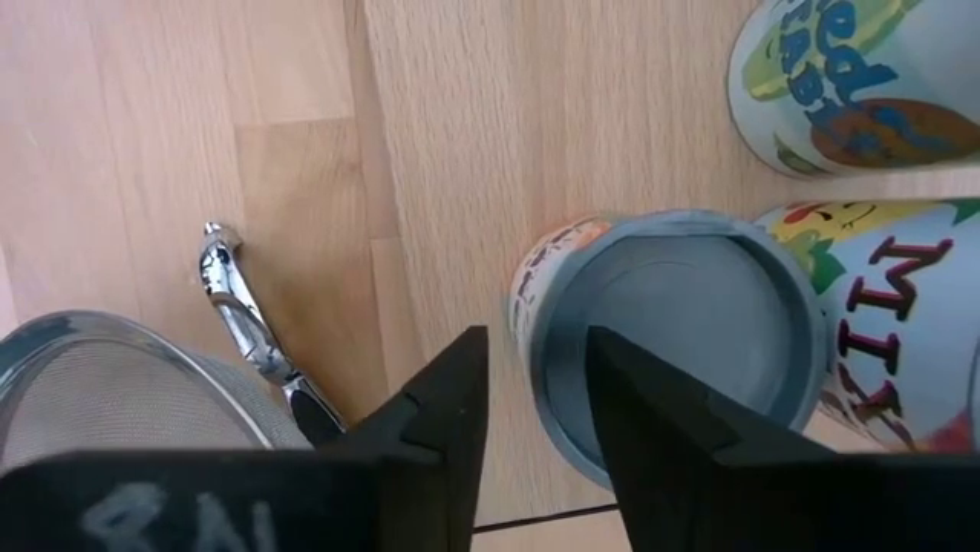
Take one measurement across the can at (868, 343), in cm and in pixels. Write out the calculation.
Real size ≈ 5.5 cm
Endpoints: (868, 201), (868, 436)
Size in the image = 436 − 201 = 235 px
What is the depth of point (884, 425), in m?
0.102
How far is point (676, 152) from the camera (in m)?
0.155
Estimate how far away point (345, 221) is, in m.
0.194
